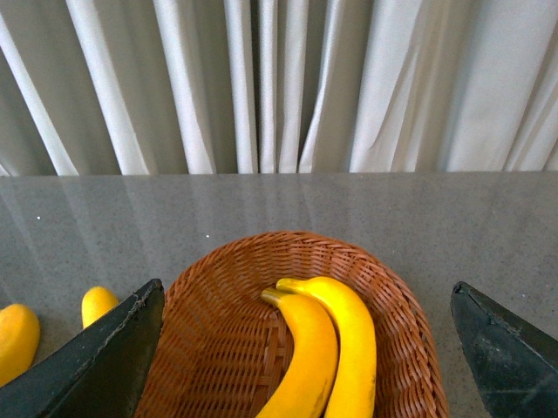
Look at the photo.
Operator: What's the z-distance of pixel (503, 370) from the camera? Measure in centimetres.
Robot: 7.9 centimetres
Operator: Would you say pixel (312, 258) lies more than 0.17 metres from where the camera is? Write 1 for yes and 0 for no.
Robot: 1
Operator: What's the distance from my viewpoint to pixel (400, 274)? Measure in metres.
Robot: 0.436 metres
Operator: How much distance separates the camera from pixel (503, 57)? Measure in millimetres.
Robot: 531 millimetres
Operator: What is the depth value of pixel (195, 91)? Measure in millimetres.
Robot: 588 millimetres
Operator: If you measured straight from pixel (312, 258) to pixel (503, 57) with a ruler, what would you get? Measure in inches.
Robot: 17.6 inches
